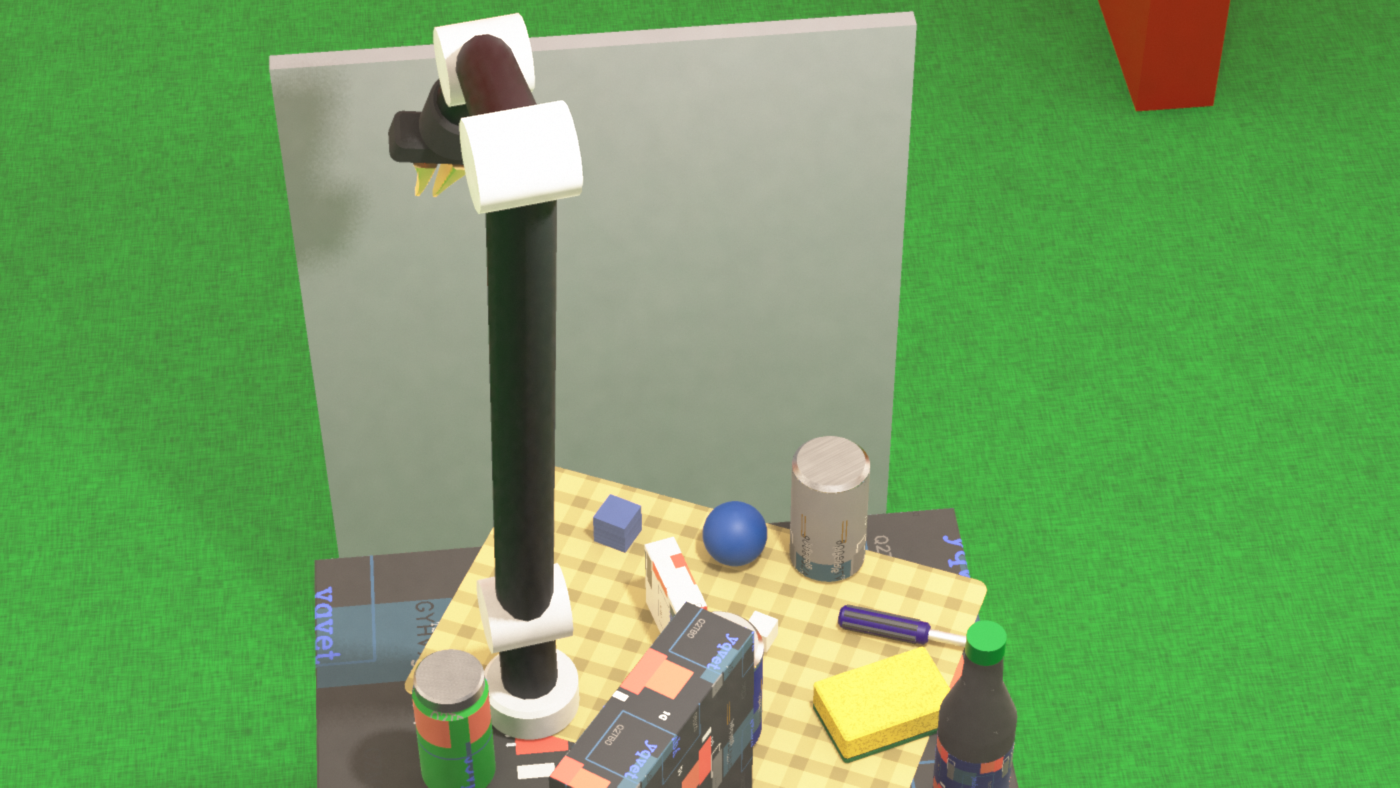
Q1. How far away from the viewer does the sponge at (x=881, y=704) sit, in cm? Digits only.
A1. 230

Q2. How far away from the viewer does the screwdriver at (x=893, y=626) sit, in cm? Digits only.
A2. 237

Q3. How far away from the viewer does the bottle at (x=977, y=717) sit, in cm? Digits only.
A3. 212

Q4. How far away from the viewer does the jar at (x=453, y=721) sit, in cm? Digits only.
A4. 219

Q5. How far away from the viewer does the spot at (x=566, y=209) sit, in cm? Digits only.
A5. 267

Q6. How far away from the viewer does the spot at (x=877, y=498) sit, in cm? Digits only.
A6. 300

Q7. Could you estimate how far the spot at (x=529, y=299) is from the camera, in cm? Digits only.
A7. 187

